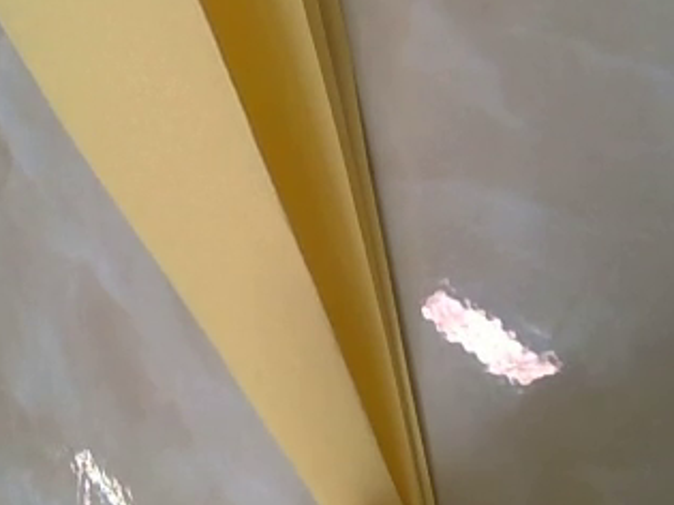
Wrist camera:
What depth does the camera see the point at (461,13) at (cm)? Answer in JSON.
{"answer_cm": 7.6}
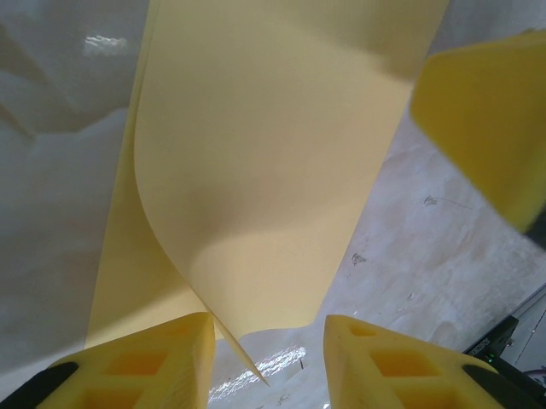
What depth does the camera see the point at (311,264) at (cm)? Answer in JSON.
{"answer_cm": 13.6}
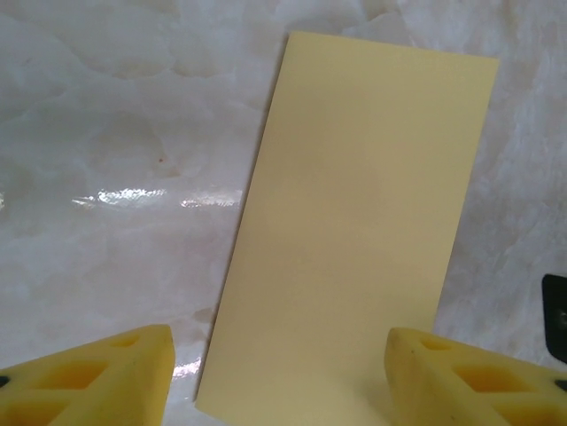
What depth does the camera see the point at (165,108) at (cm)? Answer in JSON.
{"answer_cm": 14.7}
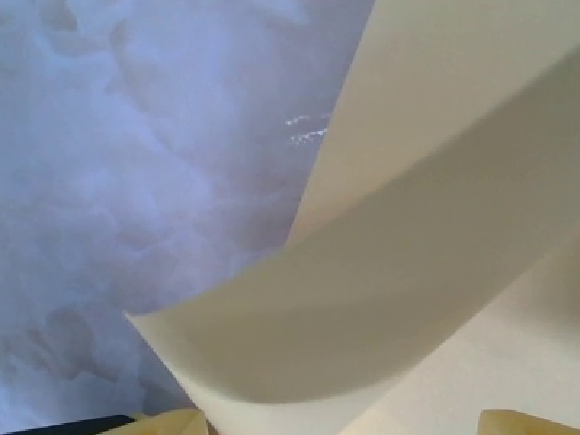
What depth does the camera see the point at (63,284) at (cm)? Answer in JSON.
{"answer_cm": 18.8}
